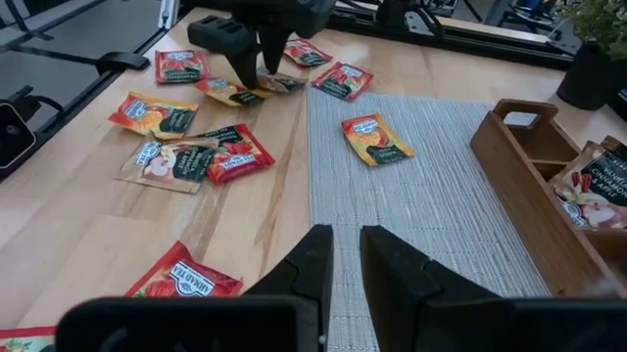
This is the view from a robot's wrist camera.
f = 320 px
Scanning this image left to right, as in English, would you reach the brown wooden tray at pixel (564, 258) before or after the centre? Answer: after
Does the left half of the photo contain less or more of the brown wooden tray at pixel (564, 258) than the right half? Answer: less
